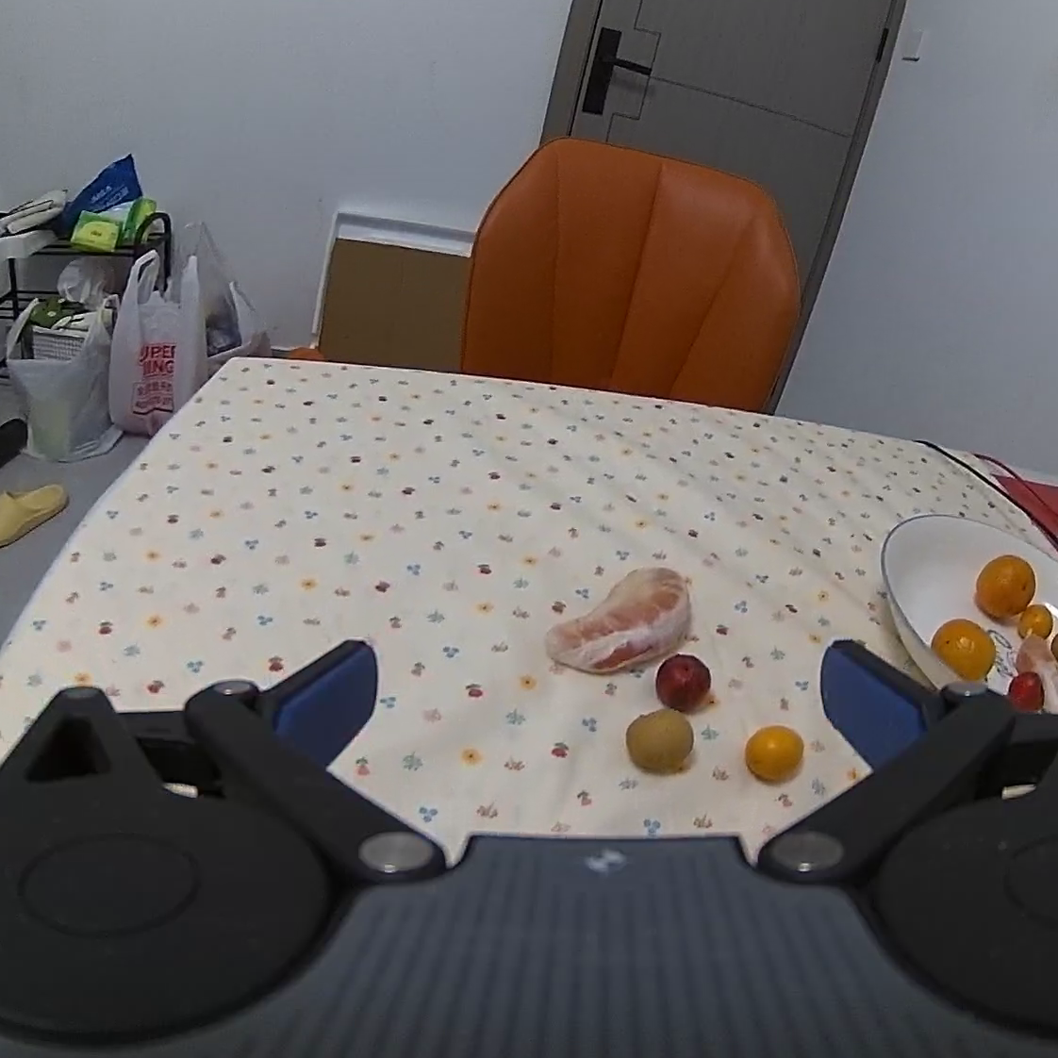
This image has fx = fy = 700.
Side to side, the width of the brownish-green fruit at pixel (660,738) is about 0.028m.
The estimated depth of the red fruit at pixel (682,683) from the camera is 0.307m.
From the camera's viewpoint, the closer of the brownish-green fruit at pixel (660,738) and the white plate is the brownish-green fruit.
